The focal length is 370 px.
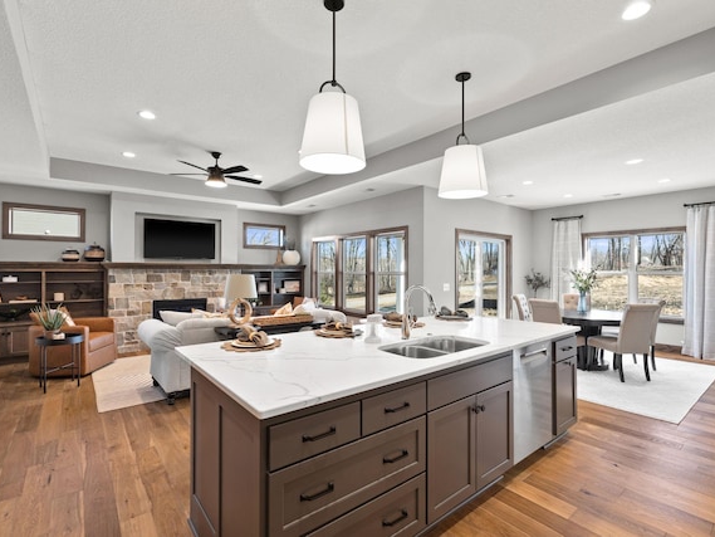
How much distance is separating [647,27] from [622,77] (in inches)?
17.6

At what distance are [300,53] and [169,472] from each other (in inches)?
119

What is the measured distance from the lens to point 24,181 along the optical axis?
5461 mm

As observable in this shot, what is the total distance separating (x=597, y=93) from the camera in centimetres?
291

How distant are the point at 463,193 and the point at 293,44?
1.54 m

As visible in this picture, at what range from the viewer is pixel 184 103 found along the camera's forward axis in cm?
343

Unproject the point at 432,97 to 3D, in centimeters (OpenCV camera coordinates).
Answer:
(67, -152, 331)

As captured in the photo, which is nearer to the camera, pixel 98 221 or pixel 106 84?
pixel 106 84

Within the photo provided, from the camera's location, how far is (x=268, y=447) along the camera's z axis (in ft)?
4.20

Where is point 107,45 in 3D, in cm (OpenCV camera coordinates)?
(-171, -152, 254)

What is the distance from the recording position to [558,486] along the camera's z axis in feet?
7.63

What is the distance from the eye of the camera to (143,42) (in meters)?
2.51

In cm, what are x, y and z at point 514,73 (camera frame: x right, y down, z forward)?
(123, -152, 292)

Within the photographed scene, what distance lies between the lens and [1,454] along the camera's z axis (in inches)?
105

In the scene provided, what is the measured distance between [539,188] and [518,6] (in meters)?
3.93

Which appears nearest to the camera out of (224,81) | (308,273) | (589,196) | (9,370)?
(224,81)

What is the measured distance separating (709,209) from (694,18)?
14.9 feet

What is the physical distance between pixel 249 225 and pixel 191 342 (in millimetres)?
4620

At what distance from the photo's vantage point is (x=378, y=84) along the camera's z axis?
122 inches

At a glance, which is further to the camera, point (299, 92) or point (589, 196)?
point (589, 196)

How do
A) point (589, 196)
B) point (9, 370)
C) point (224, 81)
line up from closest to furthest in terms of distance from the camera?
point (224, 81) < point (9, 370) < point (589, 196)

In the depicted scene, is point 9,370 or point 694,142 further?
point 9,370

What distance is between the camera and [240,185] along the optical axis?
6.78 metres
